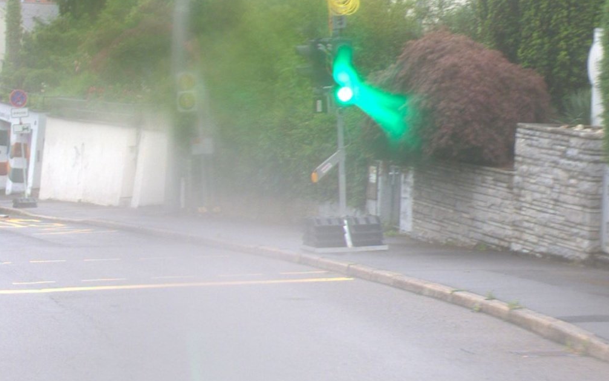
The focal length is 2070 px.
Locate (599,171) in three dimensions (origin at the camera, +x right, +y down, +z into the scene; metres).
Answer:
(3.55, -0.23, 24.86)

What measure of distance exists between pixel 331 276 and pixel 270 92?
1467cm

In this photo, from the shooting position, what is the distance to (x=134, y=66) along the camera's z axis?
5723 cm

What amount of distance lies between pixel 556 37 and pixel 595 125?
1.68m

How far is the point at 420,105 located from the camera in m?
29.2

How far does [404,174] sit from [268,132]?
628cm

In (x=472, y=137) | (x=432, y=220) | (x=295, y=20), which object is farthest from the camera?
(x=295, y=20)

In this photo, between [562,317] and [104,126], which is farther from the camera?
[104,126]

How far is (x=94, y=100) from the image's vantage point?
2242 inches

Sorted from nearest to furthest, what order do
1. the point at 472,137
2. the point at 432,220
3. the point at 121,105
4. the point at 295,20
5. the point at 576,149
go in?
1. the point at 576,149
2. the point at 472,137
3. the point at 432,220
4. the point at 295,20
5. the point at 121,105

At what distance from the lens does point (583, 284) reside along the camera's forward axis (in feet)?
71.1

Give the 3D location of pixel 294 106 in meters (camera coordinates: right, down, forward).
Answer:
(-0.18, -1.55, 38.45)

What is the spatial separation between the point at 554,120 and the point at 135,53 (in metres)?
29.4

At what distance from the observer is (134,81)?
57200 millimetres

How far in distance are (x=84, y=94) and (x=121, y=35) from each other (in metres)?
9.06

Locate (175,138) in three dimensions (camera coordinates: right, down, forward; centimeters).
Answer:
(-296, -119, 4779)

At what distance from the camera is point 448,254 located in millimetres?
27337

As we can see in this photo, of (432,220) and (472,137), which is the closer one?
(472,137)

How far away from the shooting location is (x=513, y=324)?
18318 mm

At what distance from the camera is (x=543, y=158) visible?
2659 centimetres

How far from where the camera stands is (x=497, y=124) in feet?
93.2

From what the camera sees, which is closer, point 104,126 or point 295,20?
point 295,20

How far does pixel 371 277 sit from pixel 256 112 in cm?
1554
